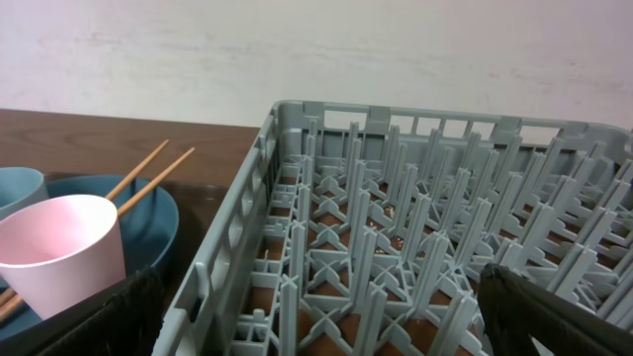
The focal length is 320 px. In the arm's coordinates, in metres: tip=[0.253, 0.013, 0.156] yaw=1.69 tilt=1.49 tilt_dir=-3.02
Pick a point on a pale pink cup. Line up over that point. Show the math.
Pale pink cup: at (62, 262)
Going straight down, the gripper lands: below the picture
Gap right in the picture ≈ -0.155 m
Gap up in the picture ≈ 0.081 m
Picture right, in the arm's axes = (cos(yaw), sin(yaw)) = (cos(1.69), sin(1.69)) = (-0.119, 0.993)
Picture up, in the arm's axes = (-sin(yaw), cos(yaw)) = (-0.993, -0.119)
Move = gap right * picture right + gap up * picture up = -0.155 * (-0.119, 0.993) + 0.081 * (-0.993, -0.119) = (-0.062, -0.164) m
Target = tip + move = (0.253, 0.013) + (-0.062, -0.164) = (0.191, -0.151) m
Distance to move = sqrt((-0.062)^2 + (-0.164)^2) = 0.175 m
Lined up before the move (within 0.02 m)? 0.175 >= 0.02, so no
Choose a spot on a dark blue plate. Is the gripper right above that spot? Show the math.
Dark blue plate: at (148, 223)
Going straight down, the gripper lands: below the picture
Gap right in the picture ≈ -0.172 m
Gap up in the picture ≈ 0.204 m
Picture right, in the arm's axes = (cos(yaw), sin(yaw)) = (cos(1.69), sin(1.69)) = (-0.119, 0.993)
Picture up, in the arm's axes = (-sin(yaw), cos(yaw)) = (-0.993, -0.119)
Move = gap right * picture right + gap up * picture up = -0.172 * (-0.119, 0.993) + 0.204 * (-0.993, -0.119) = (-0.182, -0.195) m
Target = tip + move = (0.253, 0.013) + (-0.182, -0.195) = (0.071, -0.182) m
Distance to move = sqrt((-0.182)^2 + (-0.195)^2) = 0.267 m
Lined up (within 0.02 m)? 0.267 >= 0.02, so no
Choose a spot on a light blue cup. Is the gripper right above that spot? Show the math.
Light blue cup: at (23, 184)
Going straight down, the gripper lands: below the picture
Gap right in the picture ≈ -0.253 m
Gap up in the picture ≈ 0.170 m
Picture right, in the arm's axes = (cos(yaw), sin(yaw)) = (cos(1.69), sin(1.69)) = (-0.119, 0.993)
Picture up, in the arm's axes = (-sin(yaw), cos(yaw)) = (-0.993, -0.119)
Move = gap right * picture right + gap up * picture up = -0.253 * (-0.119, 0.993) + 0.170 * (-0.993, -0.119) = (-0.139, -0.271) m
Target = tip + move = (0.253, 0.013) + (-0.139, -0.271) = (0.114, -0.258) m
Distance to move = sqrt((-0.139)^2 + (-0.271)^2) = 0.305 m
Lined up (within 0.02 m)? 0.305 >= 0.02, so no
